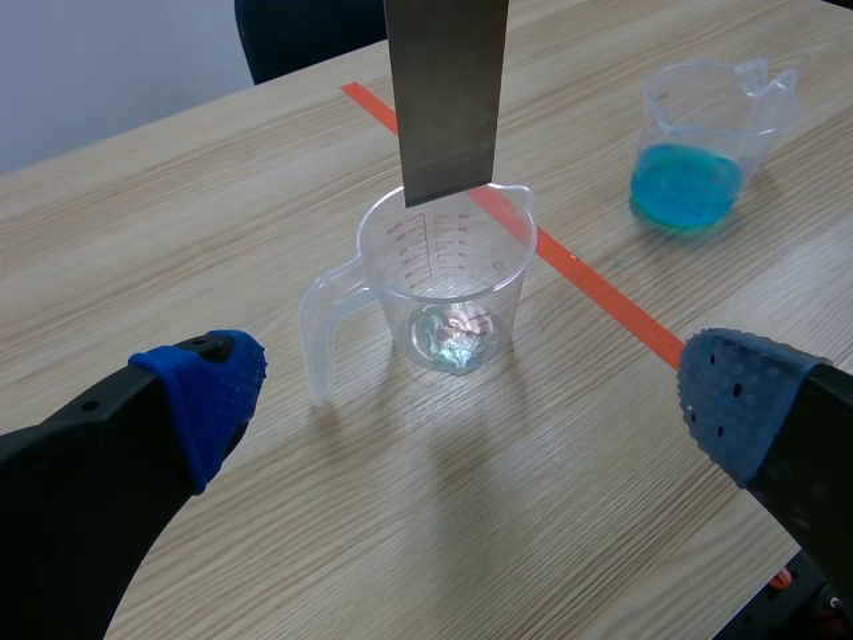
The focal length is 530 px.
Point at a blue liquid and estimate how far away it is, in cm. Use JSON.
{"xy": [685, 187], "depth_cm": 36.0}
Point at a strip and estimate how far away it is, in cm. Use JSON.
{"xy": [627, 312], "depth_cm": 34.5}
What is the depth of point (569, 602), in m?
0.246
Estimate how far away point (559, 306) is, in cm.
35.2
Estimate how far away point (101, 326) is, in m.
0.362
